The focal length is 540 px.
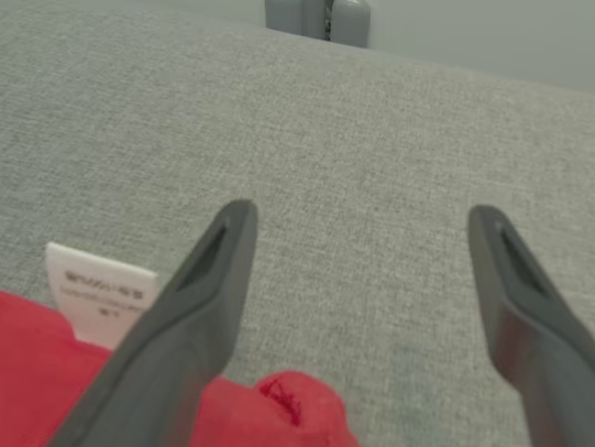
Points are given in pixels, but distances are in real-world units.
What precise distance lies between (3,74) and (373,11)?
1.270 ft

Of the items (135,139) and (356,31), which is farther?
(356,31)

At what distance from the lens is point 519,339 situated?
77 mm

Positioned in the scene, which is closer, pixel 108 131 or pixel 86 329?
pixel 86 329

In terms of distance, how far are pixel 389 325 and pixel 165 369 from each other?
0.294 ft

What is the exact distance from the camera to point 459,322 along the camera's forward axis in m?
0.153

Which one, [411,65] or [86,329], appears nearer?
[86,329]

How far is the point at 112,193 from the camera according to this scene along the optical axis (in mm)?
183

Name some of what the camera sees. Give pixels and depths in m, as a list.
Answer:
- small white label [101,294]: 0.118 m

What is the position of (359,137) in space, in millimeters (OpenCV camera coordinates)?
(24, -34, 208)

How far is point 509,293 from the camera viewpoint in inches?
3.14

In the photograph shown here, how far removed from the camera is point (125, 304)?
0.118 m

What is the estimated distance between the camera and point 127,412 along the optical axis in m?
0.068

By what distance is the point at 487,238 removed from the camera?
9.1 centimetres

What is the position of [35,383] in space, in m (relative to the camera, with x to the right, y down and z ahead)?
(-0.060, 0.037, 0.133)

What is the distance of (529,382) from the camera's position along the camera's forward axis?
74 mm

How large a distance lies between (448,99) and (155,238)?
0.140 meters

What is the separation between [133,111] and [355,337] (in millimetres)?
126
